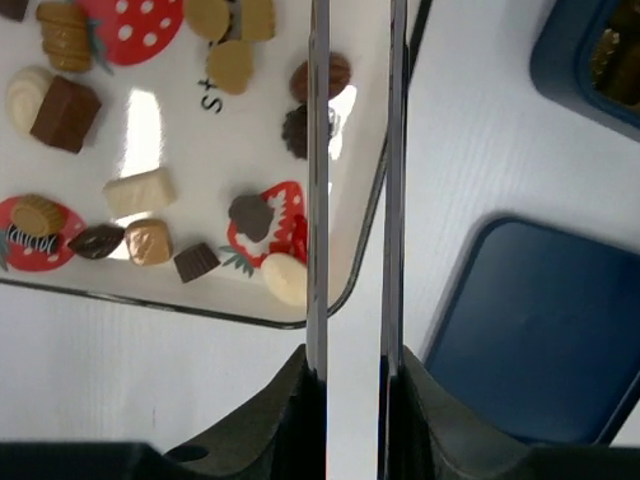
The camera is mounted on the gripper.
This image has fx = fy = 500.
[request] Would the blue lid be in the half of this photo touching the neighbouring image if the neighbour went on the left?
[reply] no
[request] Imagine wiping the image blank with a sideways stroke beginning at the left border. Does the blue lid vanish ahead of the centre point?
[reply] no
